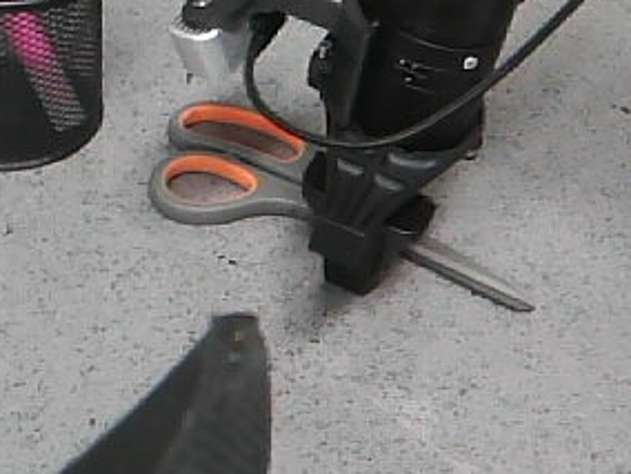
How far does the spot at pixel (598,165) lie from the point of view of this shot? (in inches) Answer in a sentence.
The spot at pixel (598,165) has a depth from the camera of 22.7 in.
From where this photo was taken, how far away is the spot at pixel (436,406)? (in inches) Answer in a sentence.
The spot at pixel (436,406) has a depth from the camera of 18.3 in.
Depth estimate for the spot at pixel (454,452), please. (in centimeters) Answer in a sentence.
Looking through the camera, the spot at pixel (454,452) is about 45.3 cm away.
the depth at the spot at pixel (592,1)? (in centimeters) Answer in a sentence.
Measured from the camera, the spot at pixel (592,1) is 68.0 cm away.
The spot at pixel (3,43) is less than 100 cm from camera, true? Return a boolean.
true
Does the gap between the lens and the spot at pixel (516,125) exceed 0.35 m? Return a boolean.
true
